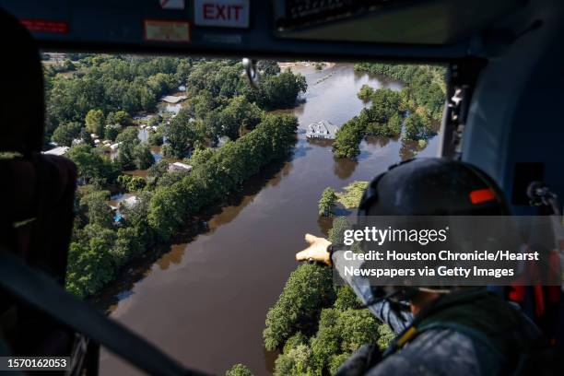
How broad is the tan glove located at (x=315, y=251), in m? 0.097 m
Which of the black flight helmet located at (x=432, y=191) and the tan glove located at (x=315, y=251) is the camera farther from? the tan glove
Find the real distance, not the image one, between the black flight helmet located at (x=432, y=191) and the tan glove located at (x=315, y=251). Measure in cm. 65.1 cm
